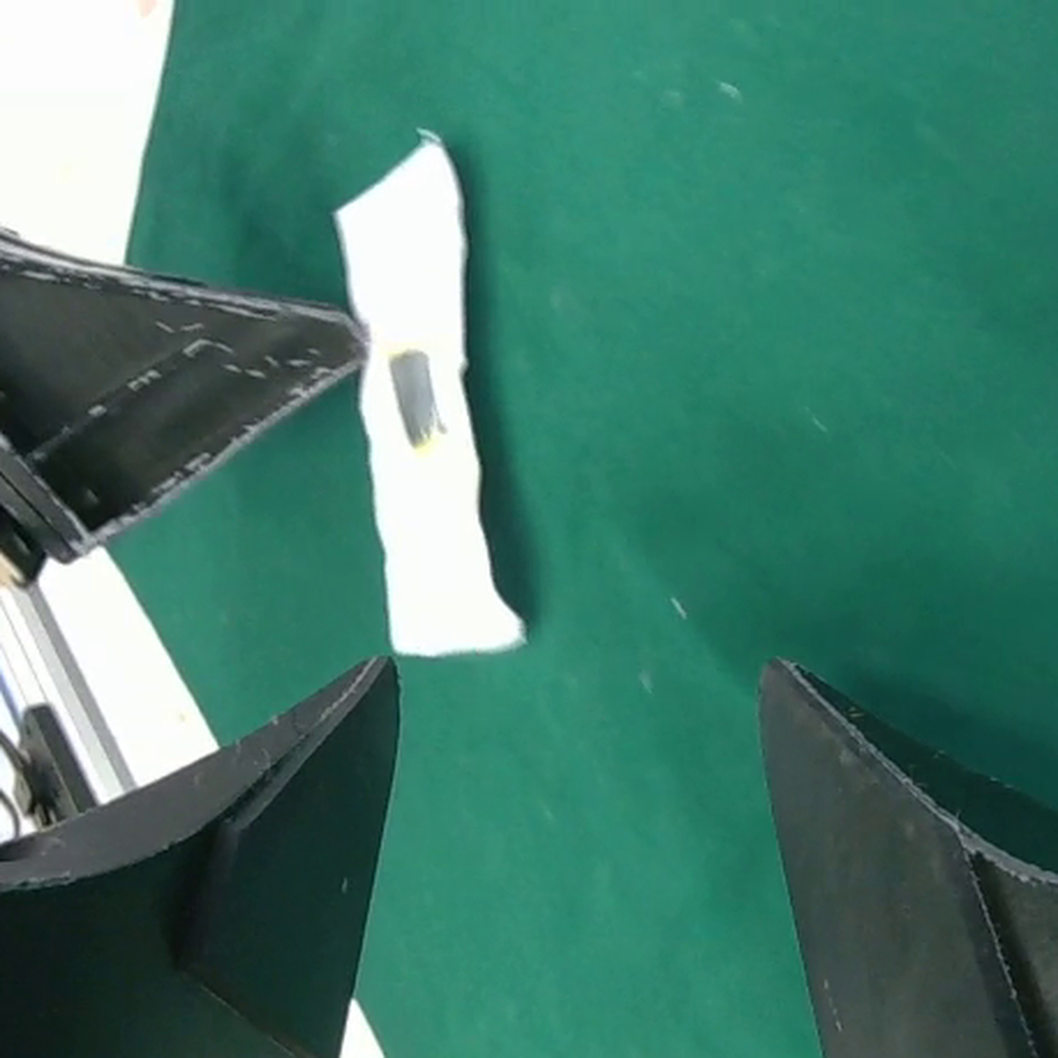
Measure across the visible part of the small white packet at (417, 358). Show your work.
Physical size ≈ 11.6 cm
Edge pixels: (390, 172), (460, 652)
Size in pixels = √((460 − 390)² + (652 − 172)²) = 485 px
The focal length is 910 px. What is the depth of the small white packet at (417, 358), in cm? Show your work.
Depth = focal length × physical size / size in pixels = 910 × 11.6 / 485 = 21.8 cm
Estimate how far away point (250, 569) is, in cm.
29.8
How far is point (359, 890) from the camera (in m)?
0.122
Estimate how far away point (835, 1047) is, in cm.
10.6
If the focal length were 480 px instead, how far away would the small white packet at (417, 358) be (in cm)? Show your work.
Depth = focal length × physical size / size in pixels = 480 × 11.6 / 485 = 11.5 cm
